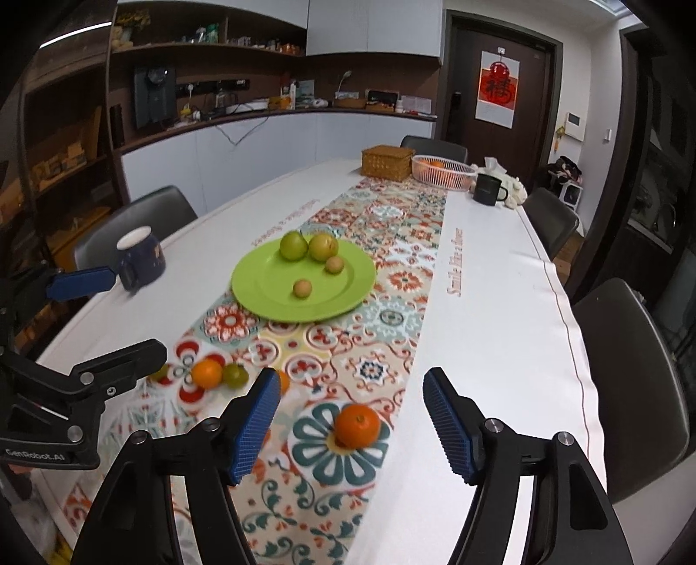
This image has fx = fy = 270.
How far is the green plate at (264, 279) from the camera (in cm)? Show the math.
Real size: about 20.9 cm
Opposite edges: (231, 280), (374, 282)
Apparent size = sqrt((374 - 231)^2 + (282 - 280)^2) = 143 px
Distance from the camera = focal length * real size / apparent size = 270 * 20.9 / 143 = 39.5 cm
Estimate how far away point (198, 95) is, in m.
1.06
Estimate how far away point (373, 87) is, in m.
1.64
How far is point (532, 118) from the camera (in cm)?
144.8
